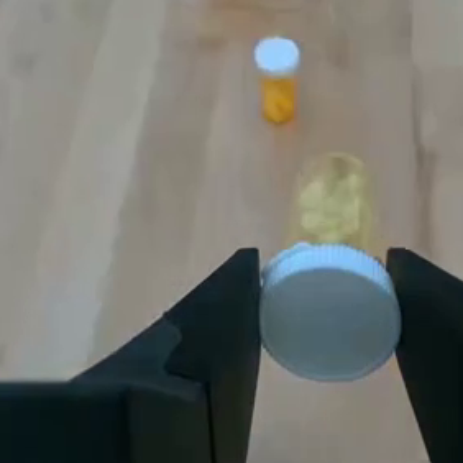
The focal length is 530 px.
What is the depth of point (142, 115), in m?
0.369
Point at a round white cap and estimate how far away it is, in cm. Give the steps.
Pixel: (276, 53)
Edge pixels: (255, 55), (299, 55)
Size in pixels = 299 − 255 = 44 px
Physical size ≈ 2.6 cm
Distance = focal length × physical size ÷ size in pixels = 530 × 2.6 ÷ 44 = 31.3 cm
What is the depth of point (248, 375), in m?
0.087
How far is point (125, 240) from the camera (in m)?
0.328
